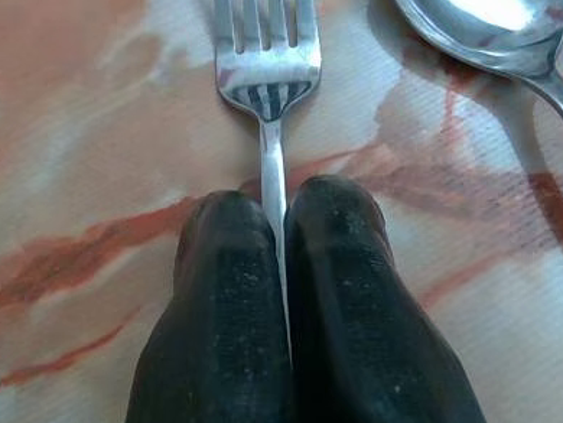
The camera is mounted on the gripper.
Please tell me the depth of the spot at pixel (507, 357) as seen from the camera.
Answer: 4.0 inches
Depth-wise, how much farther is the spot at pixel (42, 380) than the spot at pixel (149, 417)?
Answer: 1.7 inches
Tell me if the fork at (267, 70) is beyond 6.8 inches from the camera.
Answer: nope
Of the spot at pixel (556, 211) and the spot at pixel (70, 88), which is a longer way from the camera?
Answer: the spot at pixel (70, 88)
